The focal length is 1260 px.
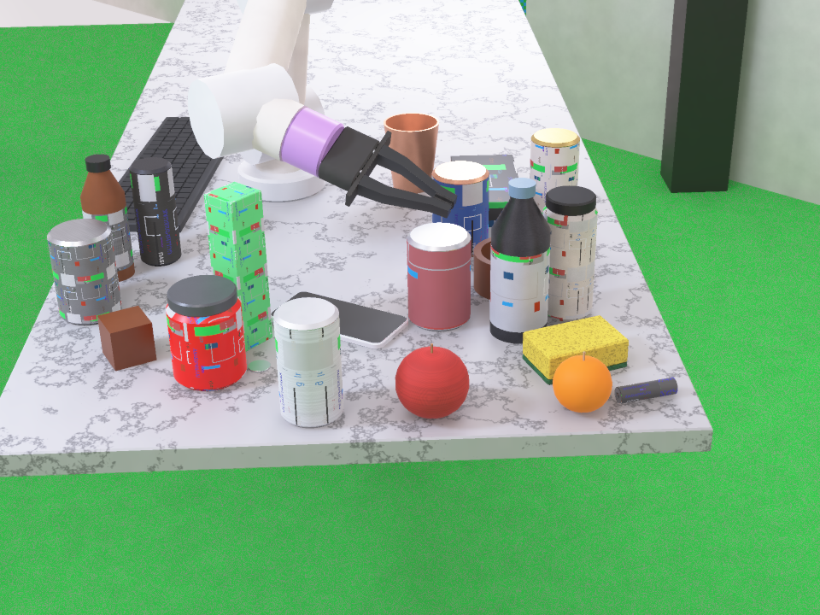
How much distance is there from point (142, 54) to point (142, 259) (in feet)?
12.887

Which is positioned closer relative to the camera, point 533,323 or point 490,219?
point 533,323

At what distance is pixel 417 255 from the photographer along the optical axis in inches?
56.70

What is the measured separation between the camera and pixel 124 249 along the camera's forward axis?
1.597m

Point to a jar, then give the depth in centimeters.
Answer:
(571, 251), 144.7 centimeters

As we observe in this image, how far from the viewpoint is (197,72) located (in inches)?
93.88

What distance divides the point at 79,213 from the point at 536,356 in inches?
108.95

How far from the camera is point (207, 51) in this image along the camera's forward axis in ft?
8.209

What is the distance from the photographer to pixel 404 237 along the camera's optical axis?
5.618 feet

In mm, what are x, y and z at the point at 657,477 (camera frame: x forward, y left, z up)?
(2620, -512, -351)

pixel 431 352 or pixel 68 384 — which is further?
pixel 68 384

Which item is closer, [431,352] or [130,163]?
[431,352]

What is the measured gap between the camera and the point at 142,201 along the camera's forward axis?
160.1cm

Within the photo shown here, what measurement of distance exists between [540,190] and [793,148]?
2.362 meters

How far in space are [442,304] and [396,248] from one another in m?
0.244

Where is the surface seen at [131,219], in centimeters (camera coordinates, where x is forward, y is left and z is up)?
(174.4, 38.5, 12.1)

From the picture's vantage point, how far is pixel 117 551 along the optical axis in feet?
7.990

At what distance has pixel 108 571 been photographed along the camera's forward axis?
93.87 inches
